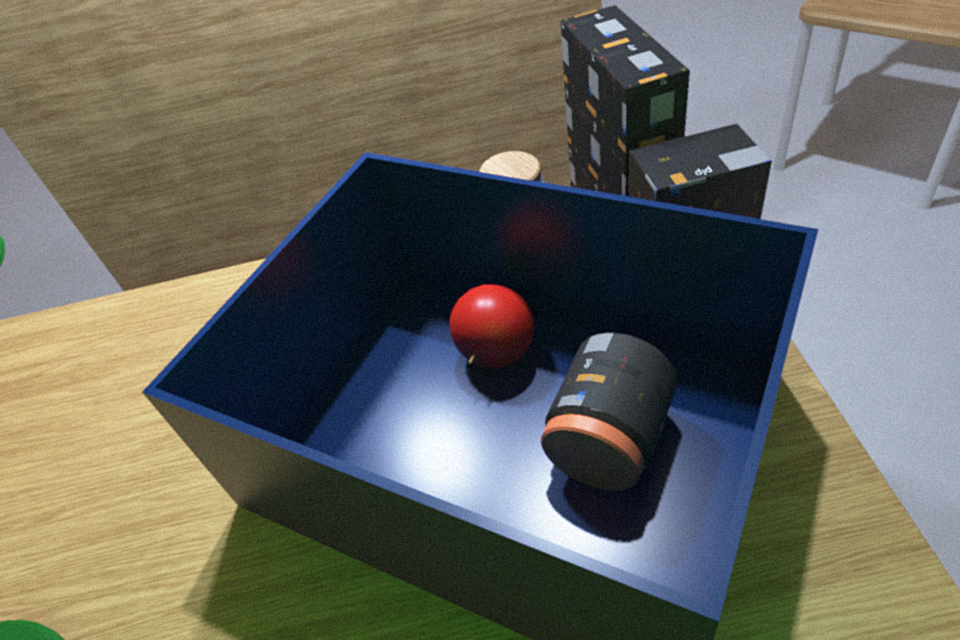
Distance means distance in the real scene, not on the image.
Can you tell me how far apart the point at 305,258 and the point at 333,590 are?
0.278 meters

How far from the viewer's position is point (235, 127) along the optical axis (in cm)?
107.0

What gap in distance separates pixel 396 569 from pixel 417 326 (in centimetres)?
26.9

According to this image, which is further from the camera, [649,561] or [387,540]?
[649,561]

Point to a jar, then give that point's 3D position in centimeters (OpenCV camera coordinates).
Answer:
[609,411], at (9.7, 6.8, 51.7)

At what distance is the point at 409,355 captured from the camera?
27.56 inches

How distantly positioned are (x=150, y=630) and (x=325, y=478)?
0.788 feet

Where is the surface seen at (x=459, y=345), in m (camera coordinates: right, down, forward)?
(-0.019, 0.024, 0.640)

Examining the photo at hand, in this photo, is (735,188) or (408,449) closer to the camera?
(735,188)

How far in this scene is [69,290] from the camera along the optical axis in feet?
6.891

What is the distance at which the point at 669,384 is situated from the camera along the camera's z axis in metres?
0.556

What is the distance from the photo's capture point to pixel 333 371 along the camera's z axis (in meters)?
0.687

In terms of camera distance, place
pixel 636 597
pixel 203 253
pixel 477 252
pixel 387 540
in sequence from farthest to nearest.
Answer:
pixel 203 253
pixel 477 252
pixel 387 540
pixel 636 597

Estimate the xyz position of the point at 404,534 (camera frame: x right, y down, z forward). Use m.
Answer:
(-0.050, 0.142, 0.456)

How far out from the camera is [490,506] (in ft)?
1.884

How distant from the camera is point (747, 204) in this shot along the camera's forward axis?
600mm

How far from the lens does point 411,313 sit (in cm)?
74.0

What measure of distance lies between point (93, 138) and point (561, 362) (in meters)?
0.825
